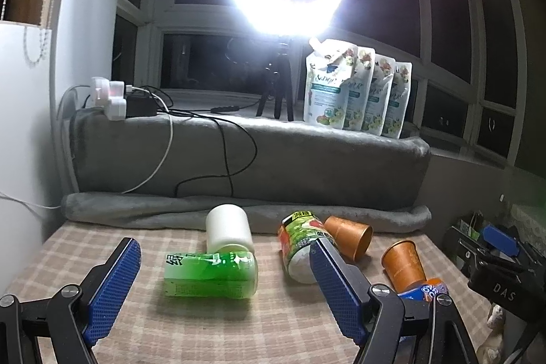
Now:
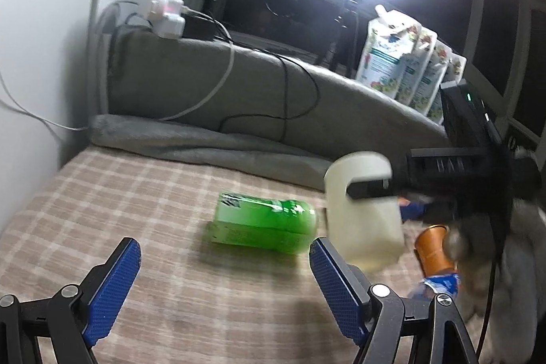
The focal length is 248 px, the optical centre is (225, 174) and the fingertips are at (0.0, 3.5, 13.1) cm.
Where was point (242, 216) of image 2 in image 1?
[185, 272]
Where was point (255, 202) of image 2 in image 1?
[196, 258]
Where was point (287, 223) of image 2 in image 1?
[226, 273]
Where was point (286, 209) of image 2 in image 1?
[224, 261]
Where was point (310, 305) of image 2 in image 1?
[261, 341]
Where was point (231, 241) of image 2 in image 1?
[182, 294]
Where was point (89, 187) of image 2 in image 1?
[66, 258]
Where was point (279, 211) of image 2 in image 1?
[218, 264]
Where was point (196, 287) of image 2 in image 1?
[154, 333]
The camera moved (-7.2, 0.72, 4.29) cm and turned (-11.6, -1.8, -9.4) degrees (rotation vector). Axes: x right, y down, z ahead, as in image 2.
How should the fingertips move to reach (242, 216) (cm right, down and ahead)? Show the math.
Same point in image 1: (185, 272)
Lens distortion: too large to triangulate
Estimated depth ~ 25.7 cm
Right of the camera ~ 1.8 cm
Down from the camera ~ 4.5 cm
From the fingertips = (right, down, depth) - fingertips = (1.8, 4.5, 25.7) - (0.0, 3.5, 13.1) = (1.8, 1.0, 12.6) cm
Between the fingers? no
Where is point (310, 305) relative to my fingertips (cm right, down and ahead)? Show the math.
Same point in image 1: (261, 341)
Lens distortion: too large to triangulate
Estimated depth ~ 23.4 cm
Right of the camera ~ 9.3 cm
Down from the camera ~ 14.5 cm
From the fingertips = (right, down, depth) - fingertips = (9.3, 14.5, 23.4) - (0.0, 3.5, 13.1) = (9.3, 11.0, 10.3) cm
Between the fingers? no
